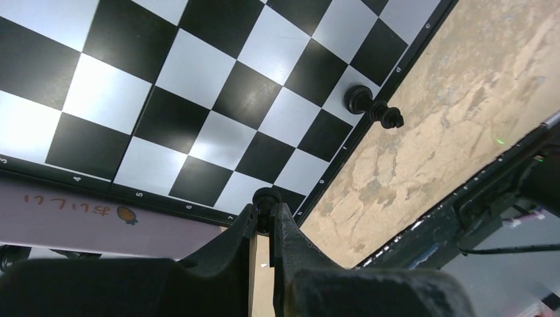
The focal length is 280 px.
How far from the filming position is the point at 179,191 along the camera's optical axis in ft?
0.595

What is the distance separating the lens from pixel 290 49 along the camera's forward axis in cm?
16.0

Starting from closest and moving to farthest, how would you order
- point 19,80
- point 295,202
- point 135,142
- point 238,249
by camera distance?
point 238,249 < point 19,80 < point 135,142 < point 295,202

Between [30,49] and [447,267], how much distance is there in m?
0.461

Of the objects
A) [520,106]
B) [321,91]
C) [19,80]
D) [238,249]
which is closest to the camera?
[238,249]

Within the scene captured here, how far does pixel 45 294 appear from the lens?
31 mm

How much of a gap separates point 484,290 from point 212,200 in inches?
19.83

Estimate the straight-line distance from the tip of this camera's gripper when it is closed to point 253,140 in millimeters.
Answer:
52

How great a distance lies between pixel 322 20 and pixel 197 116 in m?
0.089

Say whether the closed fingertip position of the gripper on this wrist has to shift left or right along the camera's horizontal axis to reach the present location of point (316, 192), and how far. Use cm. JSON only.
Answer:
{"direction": "right", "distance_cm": 3.3}

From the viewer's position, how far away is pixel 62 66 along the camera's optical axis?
5.08 inches

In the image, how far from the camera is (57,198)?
0.153m

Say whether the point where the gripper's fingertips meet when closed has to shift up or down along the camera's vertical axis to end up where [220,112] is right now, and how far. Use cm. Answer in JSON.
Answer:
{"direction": "up", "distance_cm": 5.3}

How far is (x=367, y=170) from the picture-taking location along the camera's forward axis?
0.828ft

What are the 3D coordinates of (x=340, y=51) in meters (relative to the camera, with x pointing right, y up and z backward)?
(0.034, 0.066, -0.171)

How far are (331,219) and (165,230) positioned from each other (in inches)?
5.92

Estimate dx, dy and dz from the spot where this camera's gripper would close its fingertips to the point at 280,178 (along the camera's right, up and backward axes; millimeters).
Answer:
(5, 13, -55)

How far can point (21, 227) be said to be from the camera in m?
0.133

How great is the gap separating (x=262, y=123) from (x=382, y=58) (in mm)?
89

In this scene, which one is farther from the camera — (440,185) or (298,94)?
(440,185)

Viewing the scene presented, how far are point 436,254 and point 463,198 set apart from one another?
0.085 meters

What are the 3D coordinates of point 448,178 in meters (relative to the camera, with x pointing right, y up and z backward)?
(0.174, -0.018, -0.299)

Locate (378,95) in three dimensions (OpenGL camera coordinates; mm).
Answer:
(65, 45, -196)

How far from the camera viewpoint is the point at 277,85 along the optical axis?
0.168 meters

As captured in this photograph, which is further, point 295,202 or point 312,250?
point 295,202

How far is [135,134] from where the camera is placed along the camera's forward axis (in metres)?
0.155
